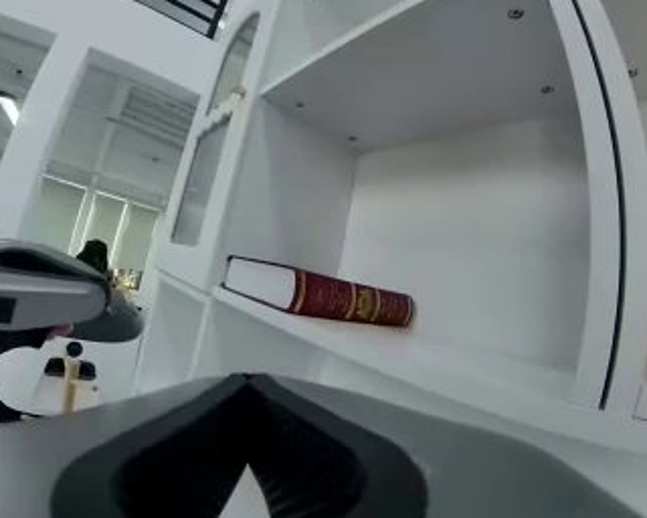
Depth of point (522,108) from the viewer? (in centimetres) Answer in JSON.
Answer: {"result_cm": 35.3}
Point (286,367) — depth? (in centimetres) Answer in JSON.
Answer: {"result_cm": 51.1}
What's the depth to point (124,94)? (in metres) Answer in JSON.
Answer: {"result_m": 1.721}
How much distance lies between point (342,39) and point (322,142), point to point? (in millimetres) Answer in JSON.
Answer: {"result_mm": 222}
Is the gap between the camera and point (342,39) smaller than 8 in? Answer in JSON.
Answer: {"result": false}
